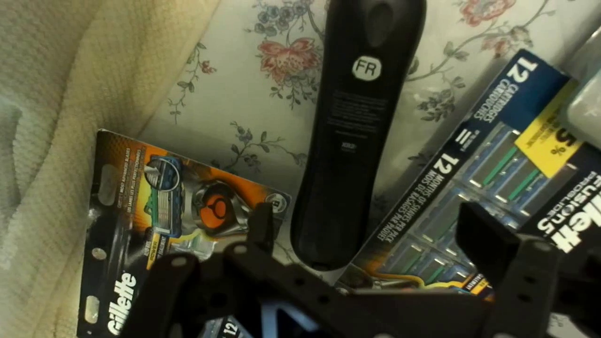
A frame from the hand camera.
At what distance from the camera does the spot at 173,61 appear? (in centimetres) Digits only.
22.2
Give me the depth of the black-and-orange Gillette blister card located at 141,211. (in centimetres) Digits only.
23.9
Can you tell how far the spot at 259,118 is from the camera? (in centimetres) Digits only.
23.1
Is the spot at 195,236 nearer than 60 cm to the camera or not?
yes
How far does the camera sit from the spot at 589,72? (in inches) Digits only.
6.8
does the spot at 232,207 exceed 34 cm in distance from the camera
no
